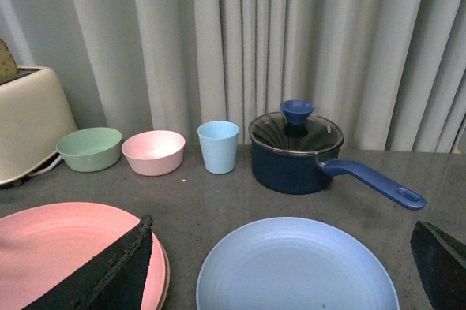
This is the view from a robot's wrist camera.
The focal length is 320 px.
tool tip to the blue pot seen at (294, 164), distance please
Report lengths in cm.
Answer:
41.5 centimetres.
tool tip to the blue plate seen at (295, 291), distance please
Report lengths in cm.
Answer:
30.9 centimetres.
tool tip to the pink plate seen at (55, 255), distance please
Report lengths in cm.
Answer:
42.6 centimetres.
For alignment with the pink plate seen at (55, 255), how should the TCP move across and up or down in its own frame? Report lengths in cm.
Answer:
Left: 27.0 centimetres and down: 24.7 centimetres.
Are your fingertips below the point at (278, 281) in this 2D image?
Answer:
No.
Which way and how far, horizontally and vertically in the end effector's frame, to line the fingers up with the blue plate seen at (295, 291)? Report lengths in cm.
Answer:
Right: 4.3 centimetres and down: 25.4 centimetres.
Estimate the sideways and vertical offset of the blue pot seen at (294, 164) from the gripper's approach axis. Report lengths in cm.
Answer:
Right: 5.7 centimetres and down: 19.2 centimetres.
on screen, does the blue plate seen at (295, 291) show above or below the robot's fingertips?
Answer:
Below.
